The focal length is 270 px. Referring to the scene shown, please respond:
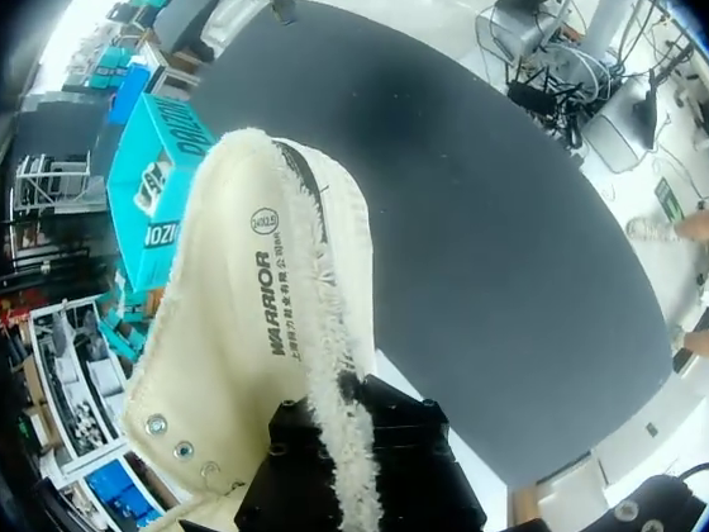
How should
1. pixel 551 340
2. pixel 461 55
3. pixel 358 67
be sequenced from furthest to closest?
pixel 461 55 → pixel 358 67 → pixel 551 340

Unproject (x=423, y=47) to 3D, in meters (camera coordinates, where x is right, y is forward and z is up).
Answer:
(0.123, 0.343, 0.384)

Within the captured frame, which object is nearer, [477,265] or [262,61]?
[477,265]

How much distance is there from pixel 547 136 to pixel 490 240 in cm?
18.2

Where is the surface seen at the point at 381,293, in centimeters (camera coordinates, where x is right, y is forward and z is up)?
(3.9, 38.6, -3.9)

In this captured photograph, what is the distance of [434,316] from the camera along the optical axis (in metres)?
0.351

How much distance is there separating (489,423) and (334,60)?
0.698 metres

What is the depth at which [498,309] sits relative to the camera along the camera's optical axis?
31.2 centimetres

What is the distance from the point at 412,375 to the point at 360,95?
46.3 centimetres

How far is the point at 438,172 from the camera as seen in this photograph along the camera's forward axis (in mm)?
346

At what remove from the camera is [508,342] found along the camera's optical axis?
30.4cm

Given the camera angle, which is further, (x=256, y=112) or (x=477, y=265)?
(x=256, y=112)

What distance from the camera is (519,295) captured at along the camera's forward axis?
30.0 centimetres

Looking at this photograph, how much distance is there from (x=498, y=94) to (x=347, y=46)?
1.044ft

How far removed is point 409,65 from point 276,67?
34.1 cm

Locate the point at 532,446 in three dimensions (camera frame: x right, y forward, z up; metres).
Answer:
(0.273, 0.269, -0.271)

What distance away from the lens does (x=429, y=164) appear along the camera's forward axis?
0.351 metres

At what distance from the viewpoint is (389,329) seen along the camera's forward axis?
38.0 centimetres

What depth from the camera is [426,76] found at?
34.7 cm

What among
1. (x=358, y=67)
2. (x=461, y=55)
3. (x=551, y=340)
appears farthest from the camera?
(x=461, y=55)

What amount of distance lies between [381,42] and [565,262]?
48.7cm

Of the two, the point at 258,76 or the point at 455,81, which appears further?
the point at 258,76

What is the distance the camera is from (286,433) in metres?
0.071
